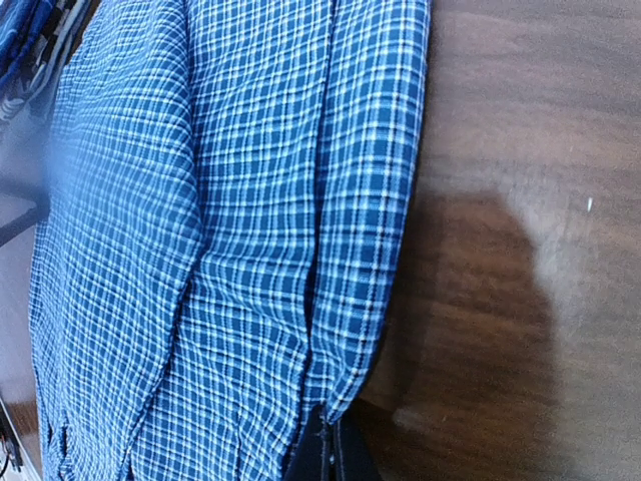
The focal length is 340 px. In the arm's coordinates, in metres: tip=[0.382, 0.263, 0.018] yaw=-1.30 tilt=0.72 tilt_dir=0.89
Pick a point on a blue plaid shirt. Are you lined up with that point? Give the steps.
Blue plaid shirt: at (232, 155)
Going straight down, the gripper lands at: (333, 418)
Error right in the picture ≈ -0.035 m
Error up in the picture ≈ 0.088 m
Picture right, in the arm's axes = (cos(yaw), sin(yaw)) = (cos(-1.30), sin(-1.30)) = (0.267, -0.964)
Picture up, in the arm's axes = (-sin(yaw), cos(yaw)) = (0.964, 0.267)
Move = error right × picture right + error up × picture up = -0.035 × (0.267, -0.964) + 0.088 × (0.964, 0.267) = (0.075, 0.057) m
Goal = tip + move = (0.382, 0.263) + (0.075, 0.057) = (0.457, 0.320) m
Distance to move = √(0.075² + 0.057²) = 0.094 m
Lined up (within 0.02 m)? 0.094 ≥ 0.02, so no
